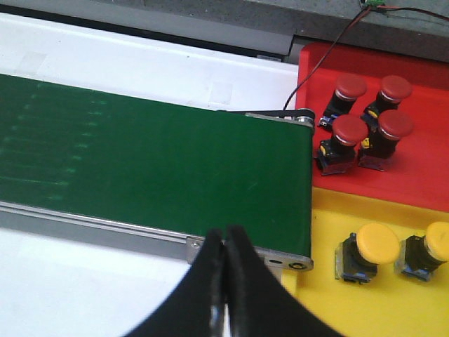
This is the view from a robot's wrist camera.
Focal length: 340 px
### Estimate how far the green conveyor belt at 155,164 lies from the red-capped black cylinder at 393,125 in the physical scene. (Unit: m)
0.259 meters

